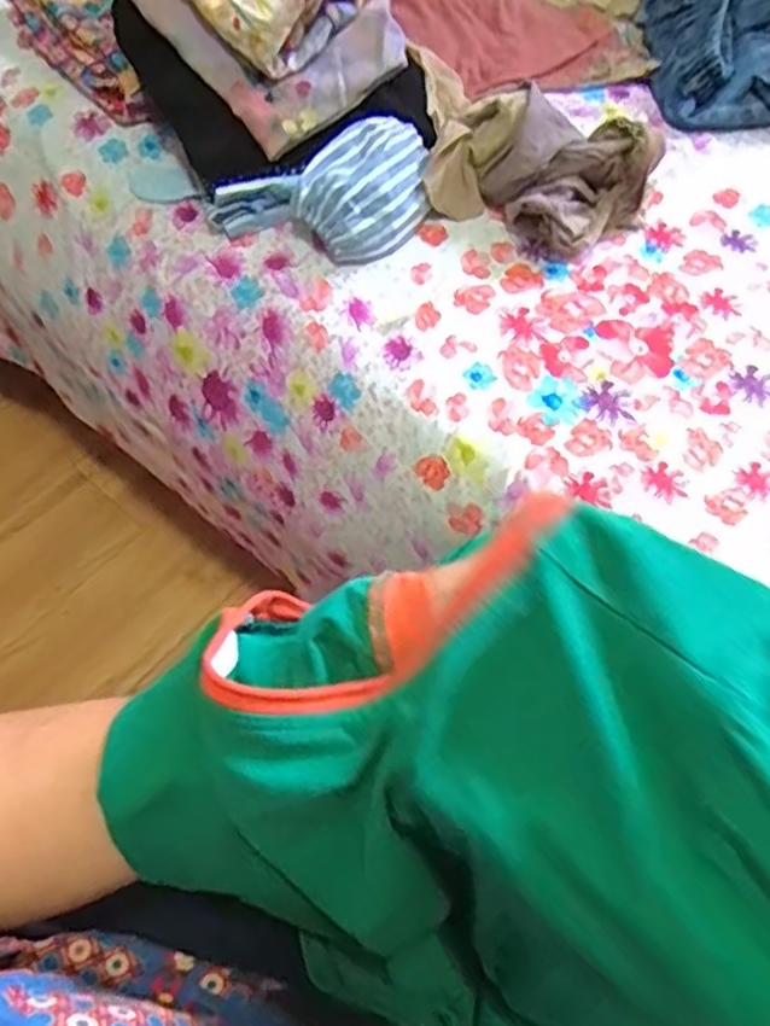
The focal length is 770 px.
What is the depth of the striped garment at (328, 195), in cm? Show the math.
Opposite edges: (220, 230), (420, 134)
True size ≈ 18.6 cm
Size in pixels = √((420 − 220)² + (230 − 134)²) = 222 px
Distance = focal length × true size ÷ size in pixels = 770 × 18.6 ÷ 222 = 64.5 cm
